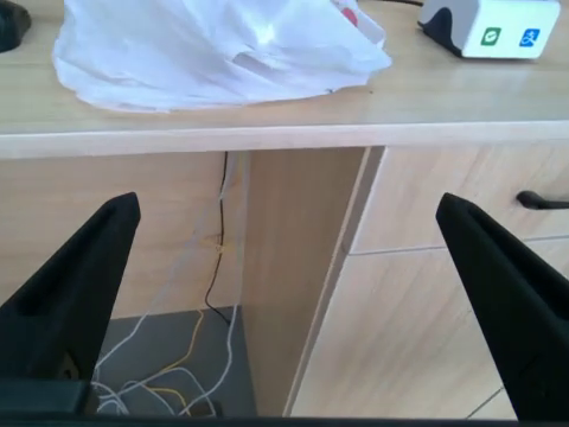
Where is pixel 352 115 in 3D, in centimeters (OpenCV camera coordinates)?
(5.0, -7.2, 29.6)

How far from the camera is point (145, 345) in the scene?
3.635 feet

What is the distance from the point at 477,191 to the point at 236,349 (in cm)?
92.6

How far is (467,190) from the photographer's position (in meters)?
0.358

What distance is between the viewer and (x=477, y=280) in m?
0.114

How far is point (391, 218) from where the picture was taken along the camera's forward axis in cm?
36.2

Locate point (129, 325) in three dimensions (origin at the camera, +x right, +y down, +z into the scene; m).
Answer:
(-0.456, 0.330, 1.138)

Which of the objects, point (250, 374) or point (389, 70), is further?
point (250, 374)

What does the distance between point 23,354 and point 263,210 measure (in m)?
0.670

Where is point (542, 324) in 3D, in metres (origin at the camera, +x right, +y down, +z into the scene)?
(0.055, 0.024, 0.086)

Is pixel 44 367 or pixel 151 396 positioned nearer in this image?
pixel 44 367

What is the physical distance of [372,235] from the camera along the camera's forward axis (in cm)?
37.4

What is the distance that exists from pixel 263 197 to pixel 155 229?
35.7 cm

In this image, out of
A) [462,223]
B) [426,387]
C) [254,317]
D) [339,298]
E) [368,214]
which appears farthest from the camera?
[254,317]

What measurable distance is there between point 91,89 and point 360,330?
40.6 centimetres

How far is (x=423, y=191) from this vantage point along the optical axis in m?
0.346

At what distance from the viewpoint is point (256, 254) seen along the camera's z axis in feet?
2.758

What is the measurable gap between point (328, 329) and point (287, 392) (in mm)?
245

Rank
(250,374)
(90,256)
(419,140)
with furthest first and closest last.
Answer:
(250,374) → (419,140) → (90,256)

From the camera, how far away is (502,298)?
0.334 ft

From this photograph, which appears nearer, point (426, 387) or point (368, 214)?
point (368, 214)

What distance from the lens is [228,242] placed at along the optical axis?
39.35 inches

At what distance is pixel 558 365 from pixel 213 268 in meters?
1.039
